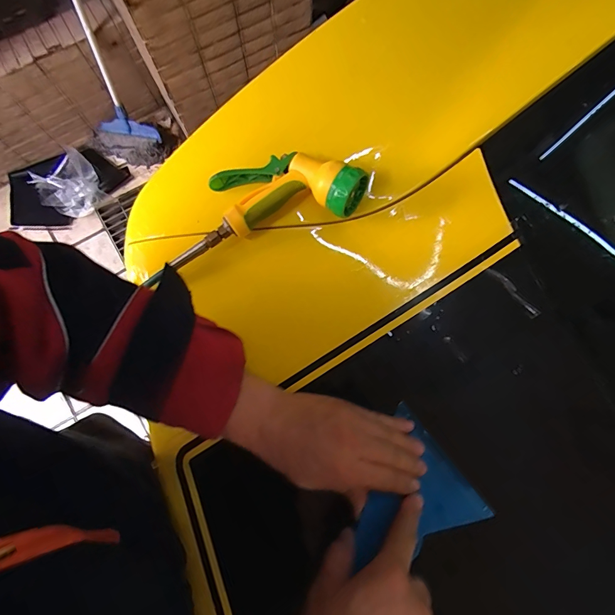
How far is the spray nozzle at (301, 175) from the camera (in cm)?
45.3
